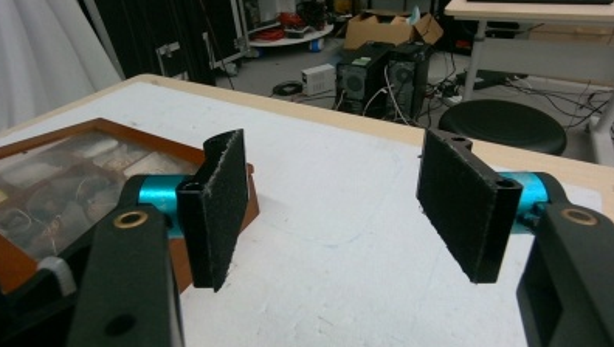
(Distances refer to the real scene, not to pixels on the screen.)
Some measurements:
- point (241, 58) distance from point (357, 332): 280 cm
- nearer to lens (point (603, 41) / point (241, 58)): point (603, 41)
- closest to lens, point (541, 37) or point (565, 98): point (541, 37)
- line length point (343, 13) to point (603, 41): 209 cm
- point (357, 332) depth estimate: 25 cm
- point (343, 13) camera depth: 312 cm
